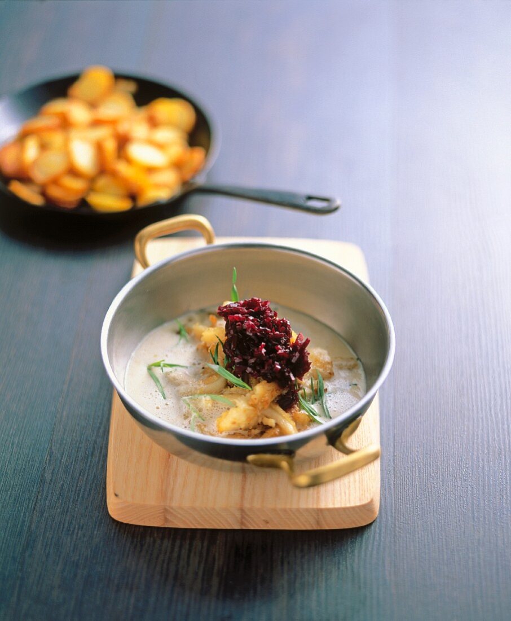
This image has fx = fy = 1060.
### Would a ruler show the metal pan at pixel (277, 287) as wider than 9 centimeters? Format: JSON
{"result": true}

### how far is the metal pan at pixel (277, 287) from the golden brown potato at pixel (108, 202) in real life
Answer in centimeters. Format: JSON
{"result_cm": 17.2}

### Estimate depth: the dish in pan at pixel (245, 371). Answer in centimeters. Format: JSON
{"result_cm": 65.6}

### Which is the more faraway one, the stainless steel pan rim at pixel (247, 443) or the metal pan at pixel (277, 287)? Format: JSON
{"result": "metal pan"}

